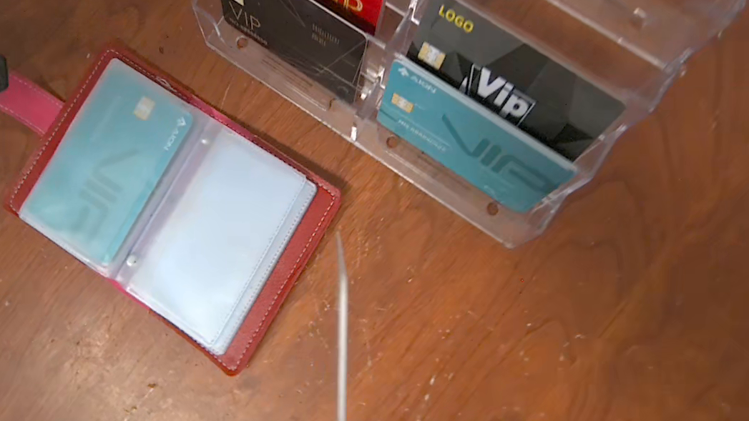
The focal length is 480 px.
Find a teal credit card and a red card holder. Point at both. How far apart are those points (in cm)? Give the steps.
Teal credit card: pixel (514, 169), depth ≈ 21.8 cm
Red card holder: pixel (23, 100), depth ≈ 27.4 cm
Gap across the image ≈ 26.1 cm
Depth gap = 27.4 - 21.8 = 5.6 cm
Distance = sqrt(gap across the image^2 + depth gap^2) = sqrt(26.1^2 + 5.6^2) = 26.7 cm
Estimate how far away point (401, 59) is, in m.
0.203
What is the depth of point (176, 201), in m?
0.251
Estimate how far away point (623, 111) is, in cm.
18.5
